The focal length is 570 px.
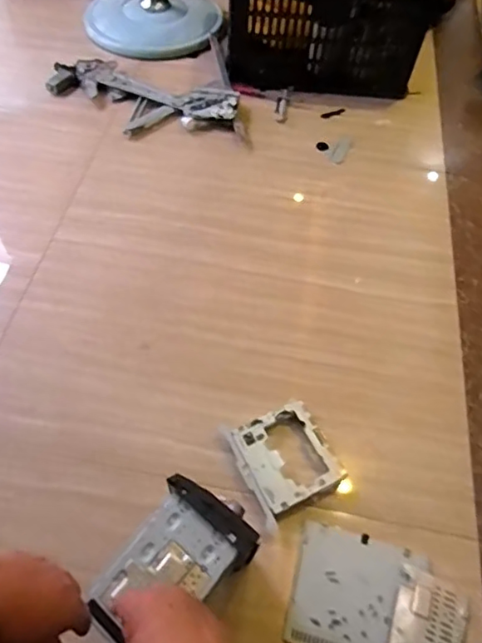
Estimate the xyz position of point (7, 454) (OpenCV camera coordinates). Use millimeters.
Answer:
(-359, 203, 892)

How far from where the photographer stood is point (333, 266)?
3.774 feet

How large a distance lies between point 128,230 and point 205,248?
168 millimetres

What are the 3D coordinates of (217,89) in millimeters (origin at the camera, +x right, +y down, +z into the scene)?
(-61, -593, 1415)

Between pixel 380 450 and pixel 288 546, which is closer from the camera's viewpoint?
pixel 288 546

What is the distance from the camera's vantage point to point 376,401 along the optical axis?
3.209 ft

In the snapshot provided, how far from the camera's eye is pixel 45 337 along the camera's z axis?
3.287ft

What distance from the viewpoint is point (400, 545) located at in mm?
855

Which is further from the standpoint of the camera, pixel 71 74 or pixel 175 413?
pixel 71 74

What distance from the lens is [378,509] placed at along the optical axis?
879mm

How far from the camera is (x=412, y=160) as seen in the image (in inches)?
52.93

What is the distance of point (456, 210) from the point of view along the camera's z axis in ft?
4.176

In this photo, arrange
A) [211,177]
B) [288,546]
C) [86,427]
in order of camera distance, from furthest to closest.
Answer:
[211,177]
[86,427]
[288,546]

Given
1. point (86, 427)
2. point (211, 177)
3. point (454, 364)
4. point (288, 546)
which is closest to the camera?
point (288, 546)

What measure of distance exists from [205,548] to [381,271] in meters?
0.687

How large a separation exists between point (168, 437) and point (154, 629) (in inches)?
18.76

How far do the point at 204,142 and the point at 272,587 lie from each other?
0.967 metres

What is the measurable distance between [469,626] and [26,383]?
74.1 centimetres

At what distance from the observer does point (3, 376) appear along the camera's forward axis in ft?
3.135

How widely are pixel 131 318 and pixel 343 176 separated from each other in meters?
0.613

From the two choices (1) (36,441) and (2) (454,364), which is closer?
(1) (36,441)

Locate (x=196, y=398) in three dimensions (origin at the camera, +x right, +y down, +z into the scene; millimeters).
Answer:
(-74, 127, 961)

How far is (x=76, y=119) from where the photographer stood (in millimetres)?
1365
